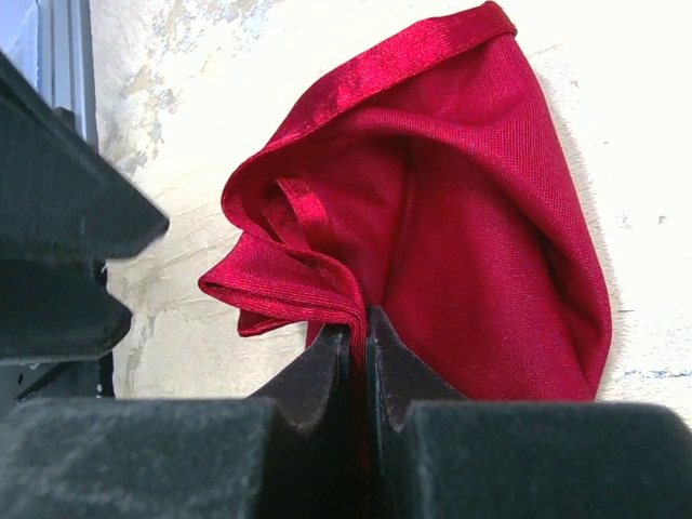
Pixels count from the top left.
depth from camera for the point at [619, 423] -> Roughly 3.2 centimetres.
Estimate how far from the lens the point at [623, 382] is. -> Roughly 10.9 centimetres.
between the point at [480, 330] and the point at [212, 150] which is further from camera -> The point at [212, 150].
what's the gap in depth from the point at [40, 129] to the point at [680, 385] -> Roughly 2.0 centimetres.
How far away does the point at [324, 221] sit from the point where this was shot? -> Roughly 13.0 centimetres.
